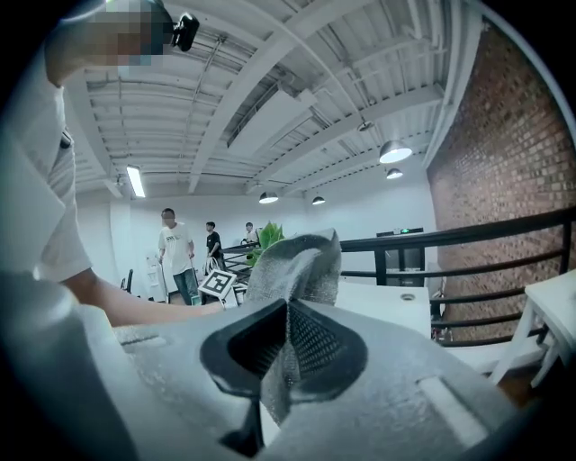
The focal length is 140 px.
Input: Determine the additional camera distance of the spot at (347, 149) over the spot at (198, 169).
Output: 94 cm
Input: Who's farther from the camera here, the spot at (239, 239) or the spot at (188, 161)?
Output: the spot at (239, 239)
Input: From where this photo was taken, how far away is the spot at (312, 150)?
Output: 268 cm
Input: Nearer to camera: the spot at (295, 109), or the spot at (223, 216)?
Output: the spot at (295, 109)
